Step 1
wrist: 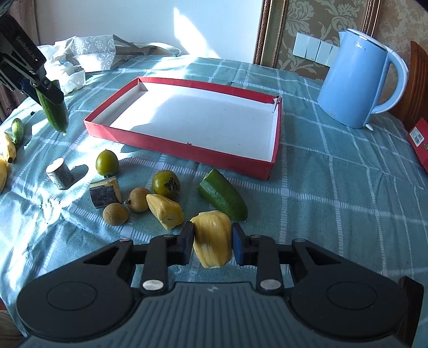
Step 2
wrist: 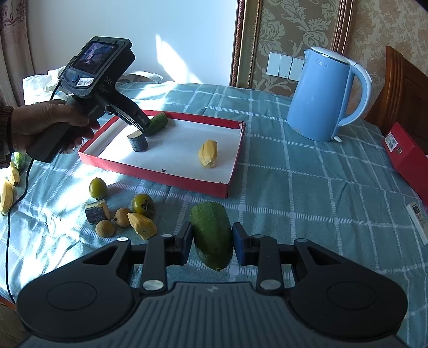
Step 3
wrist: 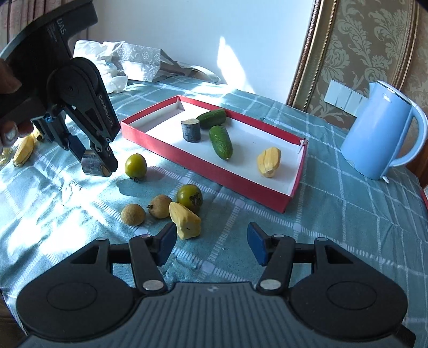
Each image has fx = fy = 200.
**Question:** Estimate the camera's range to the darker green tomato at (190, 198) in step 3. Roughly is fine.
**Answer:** Roughly 24 centimetres.

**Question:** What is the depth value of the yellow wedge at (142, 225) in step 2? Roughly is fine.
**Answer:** About 25 centimetres.

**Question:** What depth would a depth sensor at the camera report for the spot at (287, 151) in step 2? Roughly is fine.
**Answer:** 43 centimetres.

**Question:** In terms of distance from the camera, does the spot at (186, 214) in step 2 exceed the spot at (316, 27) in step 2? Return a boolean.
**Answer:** False

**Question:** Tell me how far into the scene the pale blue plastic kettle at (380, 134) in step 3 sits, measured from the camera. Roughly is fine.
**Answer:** Depth: 34 centimetres.

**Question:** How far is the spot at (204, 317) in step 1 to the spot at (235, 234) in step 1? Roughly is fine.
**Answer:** 7 centimetres

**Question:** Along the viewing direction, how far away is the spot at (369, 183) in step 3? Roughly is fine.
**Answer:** Roughly 37 centimetres.

